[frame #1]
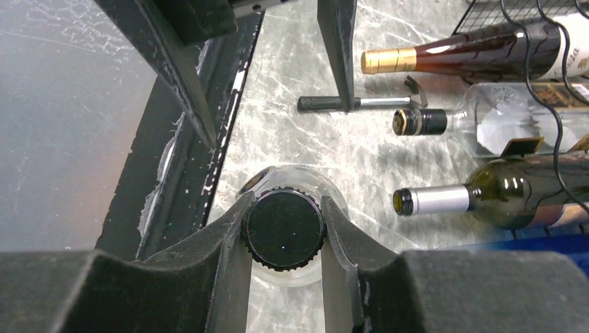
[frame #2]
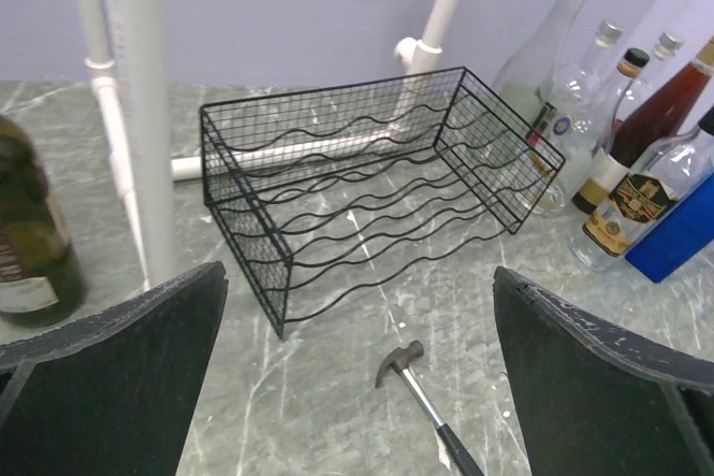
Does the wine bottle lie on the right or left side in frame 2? right
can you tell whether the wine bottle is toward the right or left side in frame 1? right
